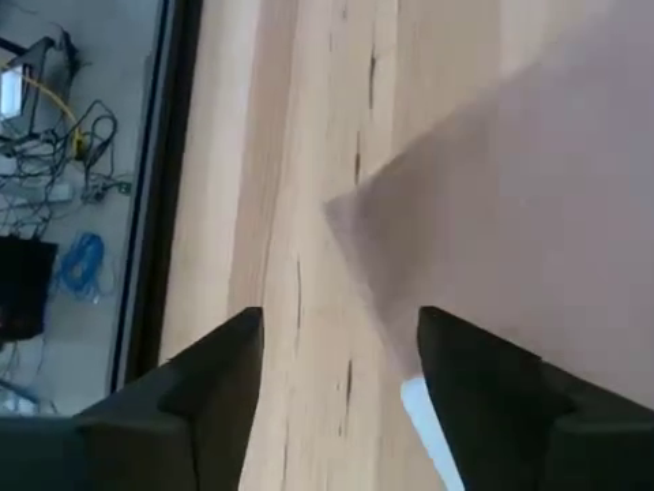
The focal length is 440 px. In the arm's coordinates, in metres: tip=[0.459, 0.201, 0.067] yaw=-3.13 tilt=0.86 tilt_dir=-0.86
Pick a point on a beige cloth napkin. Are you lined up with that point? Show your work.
Beige cloth napkin: at (545, 222)
Spot straight below the gripper: (442, 341)
Gap right in the image ≈ 0.039 m
Gap up in the image ≈ 0.037 m
Image right, in the arm's axes = (cos(yaw), sin(yaw)) = (cos(-3.13), sin(-3.13)) = (-1.000, -0.012)
Image up, in the arm's axes = (-sin(yaw), cos(yaw)) = (0.012, -1.000)
Move = gap right × image right + gap up × image up = 0.039 × (-1.000, -0.012) + 0.037 × (0.012, -1.000) = (-0.039, -0.037) m
Goal = tip + move = (0.459, 0.201) + (-0.039, -0.037) = (0.420, 0.164) m
Distance to move = √((-0.039)² + (-0.037)²) = 0.054 m
Lined up (within 0.02 m)? 0.054 ≥ 0.02, so no
